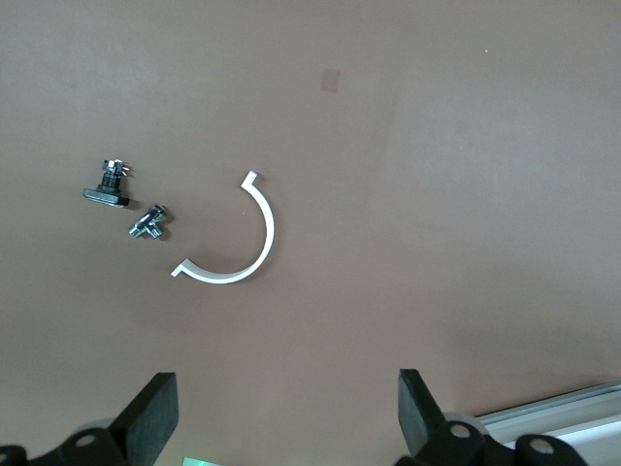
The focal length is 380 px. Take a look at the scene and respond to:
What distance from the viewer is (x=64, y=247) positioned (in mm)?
572

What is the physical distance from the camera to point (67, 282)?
22.92 inches

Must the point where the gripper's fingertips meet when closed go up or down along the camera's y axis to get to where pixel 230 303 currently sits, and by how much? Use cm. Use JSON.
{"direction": "down", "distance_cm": 4.0}

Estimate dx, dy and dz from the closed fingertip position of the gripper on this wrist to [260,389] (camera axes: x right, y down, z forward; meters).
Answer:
(-0.075, 0.184, 0.442)

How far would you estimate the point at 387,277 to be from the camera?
1.862 feet

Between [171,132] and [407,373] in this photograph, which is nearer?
[407,373]

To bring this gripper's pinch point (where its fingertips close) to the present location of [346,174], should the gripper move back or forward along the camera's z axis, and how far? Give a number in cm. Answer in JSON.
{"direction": "forward", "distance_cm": 37.8}

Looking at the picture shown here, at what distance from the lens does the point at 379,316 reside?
1.899 ft

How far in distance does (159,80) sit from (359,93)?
0.924ft

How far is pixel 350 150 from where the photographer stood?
53.7 centimetres

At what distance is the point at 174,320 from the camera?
1.932ft

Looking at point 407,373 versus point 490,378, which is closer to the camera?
point 407,373

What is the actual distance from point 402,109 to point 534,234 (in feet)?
0.88

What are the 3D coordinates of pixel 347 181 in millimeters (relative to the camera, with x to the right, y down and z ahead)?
(50, -81, 544)

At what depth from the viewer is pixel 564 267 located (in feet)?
1.83

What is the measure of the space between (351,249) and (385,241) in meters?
0.05

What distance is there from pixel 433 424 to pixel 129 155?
0.56 metres

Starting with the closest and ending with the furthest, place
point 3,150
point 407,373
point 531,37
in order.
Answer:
point 407,373, point 531,37, point 3,150

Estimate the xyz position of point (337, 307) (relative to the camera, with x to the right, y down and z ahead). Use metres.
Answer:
(0.036, 0.107, 0.578)

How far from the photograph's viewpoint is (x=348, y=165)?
0.54m

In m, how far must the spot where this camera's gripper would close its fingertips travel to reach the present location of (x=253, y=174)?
0.41

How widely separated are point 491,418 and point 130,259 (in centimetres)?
61.4

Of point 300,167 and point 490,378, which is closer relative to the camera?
point 300,167

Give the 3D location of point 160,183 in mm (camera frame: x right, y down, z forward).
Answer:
(-225, -78, 552)

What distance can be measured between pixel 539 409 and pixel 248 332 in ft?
1.53

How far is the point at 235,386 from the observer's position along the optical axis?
23.87 inches

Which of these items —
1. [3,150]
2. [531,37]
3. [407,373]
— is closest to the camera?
[407,373]
